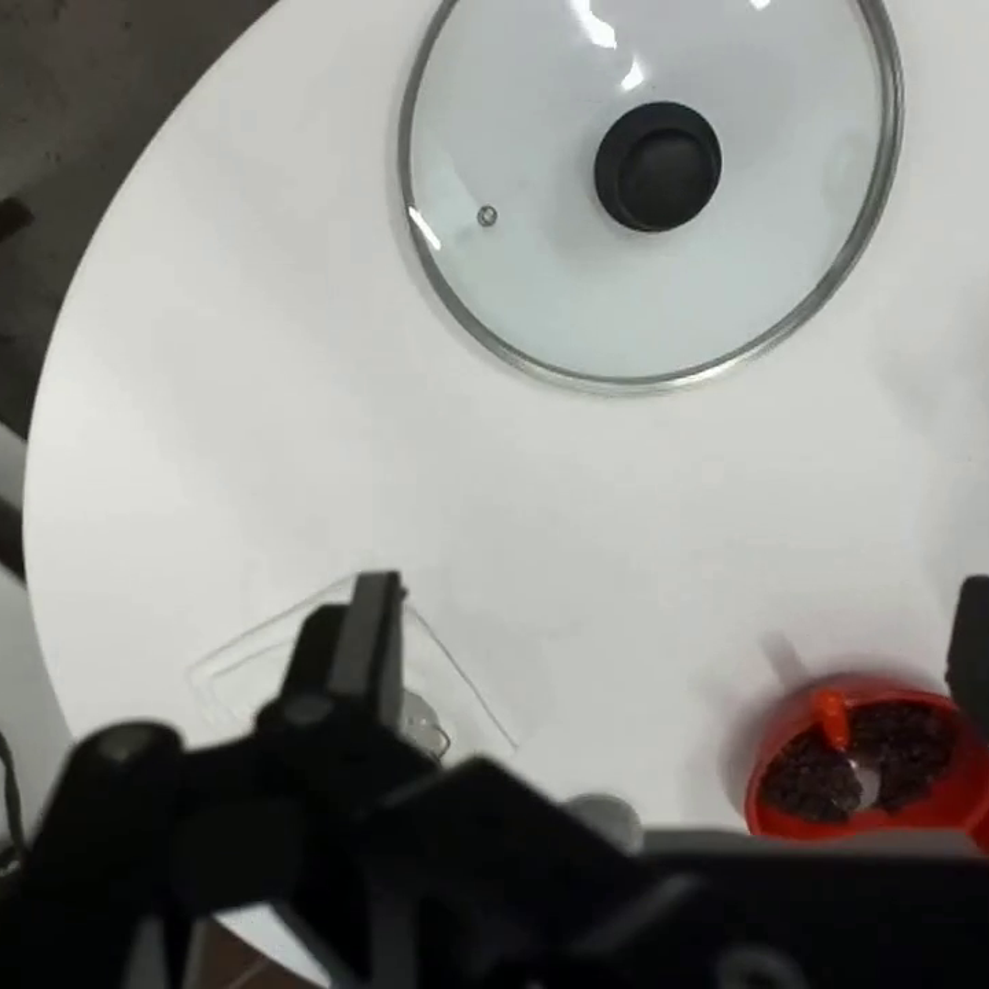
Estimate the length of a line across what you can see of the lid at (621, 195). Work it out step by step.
True size ≈ 24.0 cm
Endpoints: (405, 195), (885, 195)
Size in the image = 885 − 405 = 480 px
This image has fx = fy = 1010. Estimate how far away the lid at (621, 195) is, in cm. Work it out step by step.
Distance from the camera = focal length × true size ÷ size in the image = 1010 × 24.0 ÷ 480 = 50.5 cm
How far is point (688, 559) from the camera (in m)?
0.622
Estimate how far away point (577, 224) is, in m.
0.521
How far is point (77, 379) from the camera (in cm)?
56.0
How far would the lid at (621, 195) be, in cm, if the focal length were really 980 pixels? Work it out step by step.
Distance from the camera = focal length × true size ÷ size in the image = 980 × 24.0 ÷ 480 = 49.0 cm
